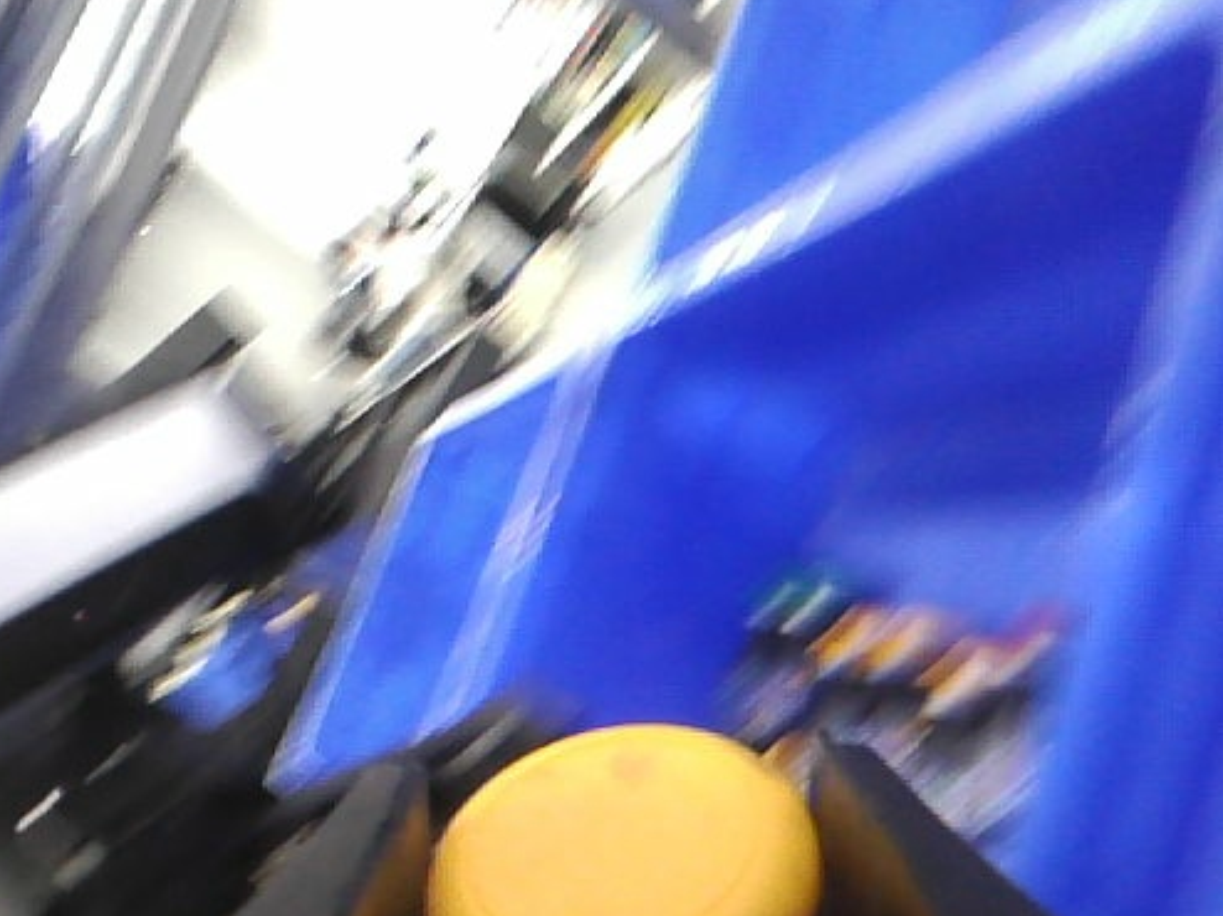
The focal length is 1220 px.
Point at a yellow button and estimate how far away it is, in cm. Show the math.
Location: (622, 887)
Endpoints: (429, 888), (818, 888)
Span in the image = 818 - 429 = 389 px
Real span ≈ 3.4 cm
Depth = focal length × real span / span in the image = 1220 × 3.4 / 389 = 10.7 cm
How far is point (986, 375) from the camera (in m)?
0.534
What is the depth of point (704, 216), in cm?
66.4
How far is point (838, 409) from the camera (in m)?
0.641
